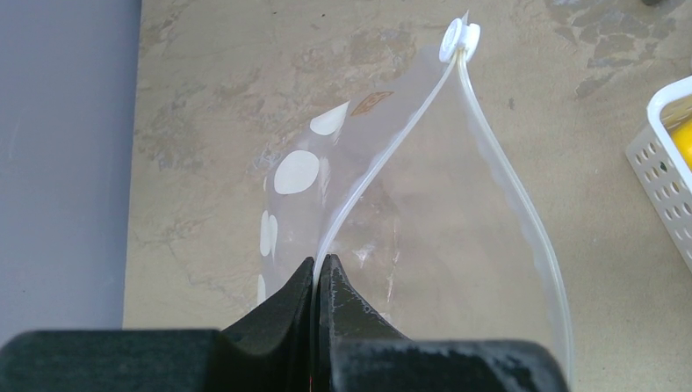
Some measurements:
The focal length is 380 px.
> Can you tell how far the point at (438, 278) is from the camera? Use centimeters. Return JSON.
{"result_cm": 34.0}
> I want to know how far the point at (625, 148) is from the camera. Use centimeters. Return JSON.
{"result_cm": 30.9}
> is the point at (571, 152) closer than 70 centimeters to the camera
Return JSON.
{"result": true}
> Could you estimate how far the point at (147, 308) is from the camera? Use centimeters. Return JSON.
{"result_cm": 45.6}
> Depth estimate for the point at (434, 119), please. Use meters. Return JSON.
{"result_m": 0.368}
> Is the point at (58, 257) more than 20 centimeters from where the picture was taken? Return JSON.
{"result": true}
